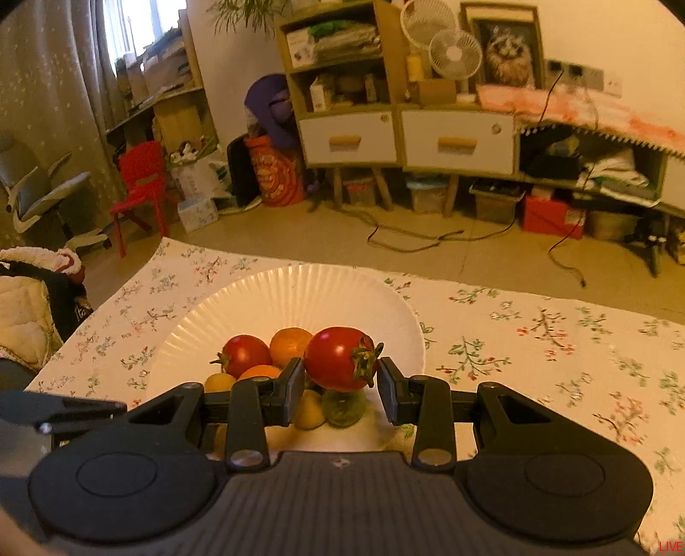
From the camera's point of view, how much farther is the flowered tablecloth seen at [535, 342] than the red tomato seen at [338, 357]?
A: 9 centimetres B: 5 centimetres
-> A
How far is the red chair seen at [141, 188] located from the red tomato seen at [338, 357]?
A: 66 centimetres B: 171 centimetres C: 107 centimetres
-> B
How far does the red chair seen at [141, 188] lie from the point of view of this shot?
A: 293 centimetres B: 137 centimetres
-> B
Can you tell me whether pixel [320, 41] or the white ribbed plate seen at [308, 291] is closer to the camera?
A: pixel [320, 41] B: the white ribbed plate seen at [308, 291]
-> B
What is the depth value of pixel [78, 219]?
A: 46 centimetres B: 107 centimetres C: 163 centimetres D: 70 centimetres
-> C
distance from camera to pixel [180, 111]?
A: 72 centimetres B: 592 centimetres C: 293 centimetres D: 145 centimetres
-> D
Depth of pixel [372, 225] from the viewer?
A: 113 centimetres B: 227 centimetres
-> A
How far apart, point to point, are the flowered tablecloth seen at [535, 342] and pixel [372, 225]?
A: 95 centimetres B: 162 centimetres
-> A
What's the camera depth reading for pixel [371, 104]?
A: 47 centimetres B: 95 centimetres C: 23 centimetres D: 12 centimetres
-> B
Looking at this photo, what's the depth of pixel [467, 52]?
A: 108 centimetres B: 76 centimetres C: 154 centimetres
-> B
